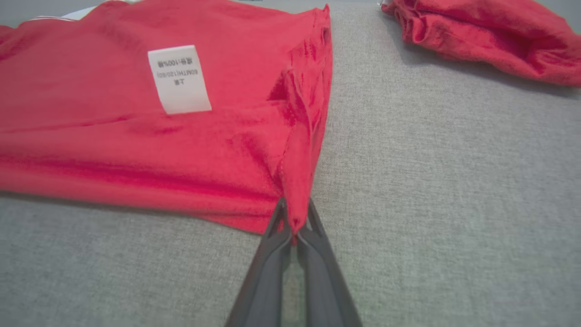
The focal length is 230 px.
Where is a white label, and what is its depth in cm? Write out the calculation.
Pixel: (174, 61)
Edge pixels: (156, 86), (202, 74)
Size in the image = √((202 − 156)² + (86 − 74)²) = 48 px
Physical size ≈ 2.4 cm
Distance = focal length × physical size / size in the image = 230 × 2.4 / 48 = 11.5 cm
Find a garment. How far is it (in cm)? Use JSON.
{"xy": [96, 148], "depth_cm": 11.8}
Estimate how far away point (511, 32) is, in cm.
15.6
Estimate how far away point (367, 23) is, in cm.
23.0
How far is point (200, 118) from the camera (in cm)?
12.5
